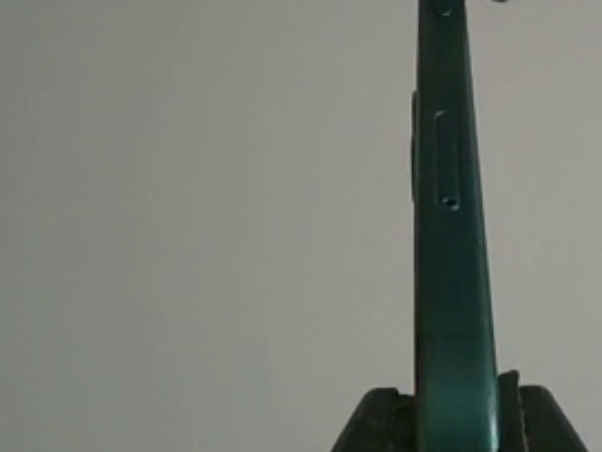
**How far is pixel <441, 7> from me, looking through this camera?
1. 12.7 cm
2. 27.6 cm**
1

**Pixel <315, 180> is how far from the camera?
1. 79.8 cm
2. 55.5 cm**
2

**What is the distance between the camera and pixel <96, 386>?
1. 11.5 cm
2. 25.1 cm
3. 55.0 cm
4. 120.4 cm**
3

